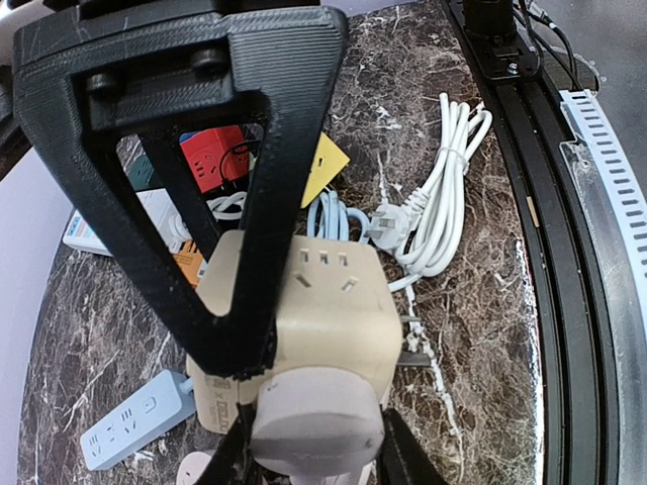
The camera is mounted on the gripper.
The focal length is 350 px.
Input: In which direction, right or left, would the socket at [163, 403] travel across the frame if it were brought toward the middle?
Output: right
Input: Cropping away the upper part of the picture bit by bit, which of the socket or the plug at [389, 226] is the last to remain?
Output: the socket
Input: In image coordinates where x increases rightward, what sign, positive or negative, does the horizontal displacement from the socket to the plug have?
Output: positive
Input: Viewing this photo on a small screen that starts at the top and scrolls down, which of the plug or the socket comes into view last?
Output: the socket
